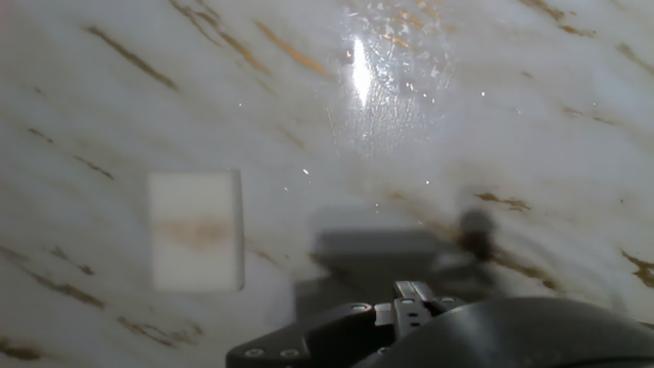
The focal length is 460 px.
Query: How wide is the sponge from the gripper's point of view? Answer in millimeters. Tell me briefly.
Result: 72 mm or so.
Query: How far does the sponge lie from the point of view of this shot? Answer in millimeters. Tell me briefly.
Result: The depth is 364 mm.
